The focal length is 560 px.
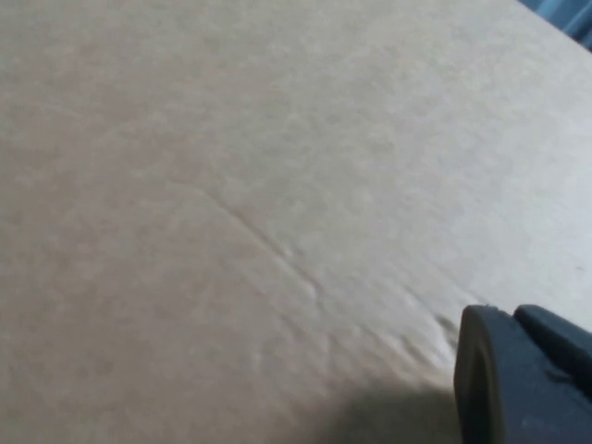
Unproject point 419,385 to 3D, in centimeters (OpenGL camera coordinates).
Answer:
(3.0, -3.6, -12.9)

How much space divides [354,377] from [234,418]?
0.03 metres

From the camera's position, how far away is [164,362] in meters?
0.12

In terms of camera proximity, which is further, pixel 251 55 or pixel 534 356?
pixel 251 55

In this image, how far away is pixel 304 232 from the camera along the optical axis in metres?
0.14

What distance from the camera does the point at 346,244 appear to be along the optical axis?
0.15m

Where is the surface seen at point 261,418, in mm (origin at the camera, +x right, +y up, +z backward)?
(-6, -39, -115)

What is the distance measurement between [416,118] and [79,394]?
129mm

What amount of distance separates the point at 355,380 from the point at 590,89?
0.574ft

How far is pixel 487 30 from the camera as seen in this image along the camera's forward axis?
22.9cm

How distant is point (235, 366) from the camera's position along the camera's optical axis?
120mm

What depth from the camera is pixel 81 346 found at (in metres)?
0.11

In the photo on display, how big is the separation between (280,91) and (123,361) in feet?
0.31

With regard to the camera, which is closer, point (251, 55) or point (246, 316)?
point (246, 316)

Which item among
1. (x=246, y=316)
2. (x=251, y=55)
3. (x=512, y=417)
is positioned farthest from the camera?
(x=251, y=55)

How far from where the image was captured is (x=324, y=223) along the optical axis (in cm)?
14.7

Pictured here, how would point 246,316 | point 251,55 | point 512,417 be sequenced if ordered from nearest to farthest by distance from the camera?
point 512,417 < point 246,316 < point 251,55

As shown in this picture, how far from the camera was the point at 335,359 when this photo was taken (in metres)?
0.13

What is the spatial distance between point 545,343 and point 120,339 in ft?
0.27

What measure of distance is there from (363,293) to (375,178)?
3.9 centimetres

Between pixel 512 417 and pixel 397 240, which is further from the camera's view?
pixel 397 240

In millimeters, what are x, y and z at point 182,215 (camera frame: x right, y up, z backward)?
(-26, 4, -136)

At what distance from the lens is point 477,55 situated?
0.21 m
